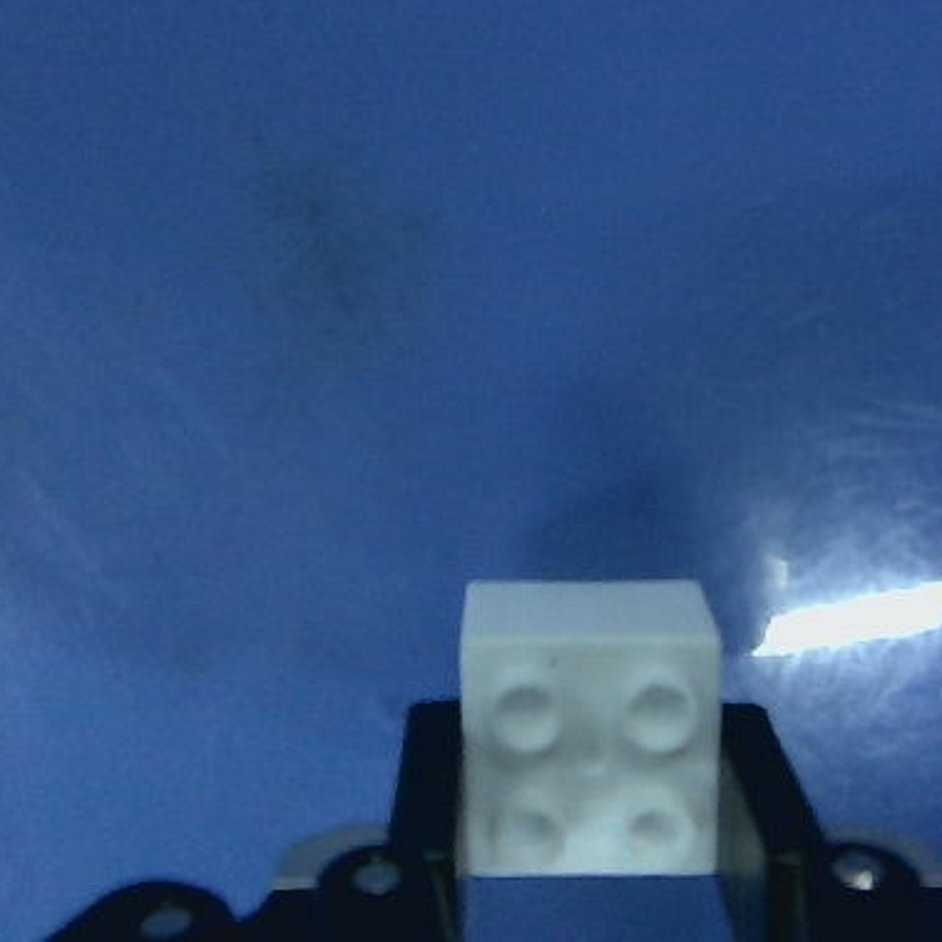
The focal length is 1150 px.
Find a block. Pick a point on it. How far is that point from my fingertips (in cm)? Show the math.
Where the fingertips would meet: pixel (597, 763), depth ≈ 16.0 cm
Block: pixel (592, 704), depth ≈ 13.2 cm
Forward = object depth - fingertip depth = 13.2 - 16.0 = -2.8 cm
Right of the fingertips ≈ -0.3 cm
Down from the fingertips ≈ -1.7 cm
Distance = √(forward² + right² + down²) = √((-2.8)² + (-0.3)² + (-1.7)²) = 3.3 cm
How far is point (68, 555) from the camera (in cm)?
16.4
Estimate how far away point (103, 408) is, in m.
0.162
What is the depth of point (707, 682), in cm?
13.3
